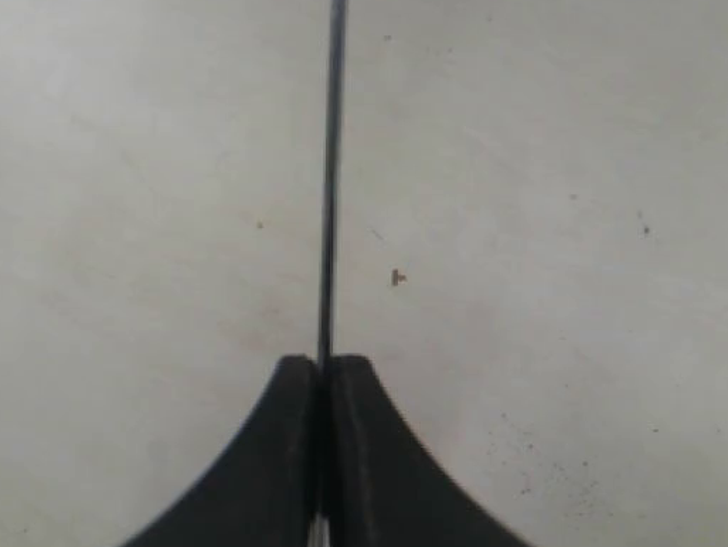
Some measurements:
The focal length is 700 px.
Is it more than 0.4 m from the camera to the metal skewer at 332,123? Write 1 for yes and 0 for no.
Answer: 0
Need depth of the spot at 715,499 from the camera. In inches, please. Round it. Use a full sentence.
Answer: The spot at 715,499 appears at a camera distance of 8 in.
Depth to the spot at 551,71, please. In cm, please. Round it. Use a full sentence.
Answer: The estimated depth of the spot at 551,71 from the camera is 20 cm.
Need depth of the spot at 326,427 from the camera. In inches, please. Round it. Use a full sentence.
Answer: From the lens, the spot at 326,427 is about 4 in away.
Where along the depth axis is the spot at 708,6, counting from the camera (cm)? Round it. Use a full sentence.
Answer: From the lens, the spot at 708,6 is about 20 cm away.
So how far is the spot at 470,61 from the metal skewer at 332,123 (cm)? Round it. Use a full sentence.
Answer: From the spot at 470,61 to the metal skewer at 332,123 it is 5 cm.
